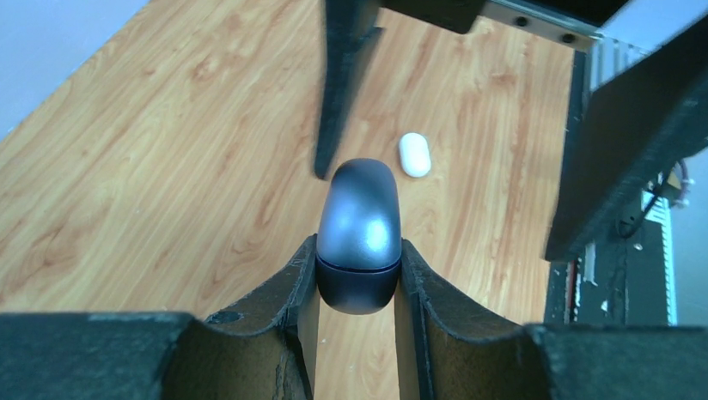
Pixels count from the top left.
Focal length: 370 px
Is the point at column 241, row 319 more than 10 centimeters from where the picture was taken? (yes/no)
No.
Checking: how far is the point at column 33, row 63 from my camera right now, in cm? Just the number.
47.7
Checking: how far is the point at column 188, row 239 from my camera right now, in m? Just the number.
0.439
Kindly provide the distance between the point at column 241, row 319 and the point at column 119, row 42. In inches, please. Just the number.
25.6
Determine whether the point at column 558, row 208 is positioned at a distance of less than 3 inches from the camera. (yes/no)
No.
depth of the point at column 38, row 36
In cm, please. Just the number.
47.2
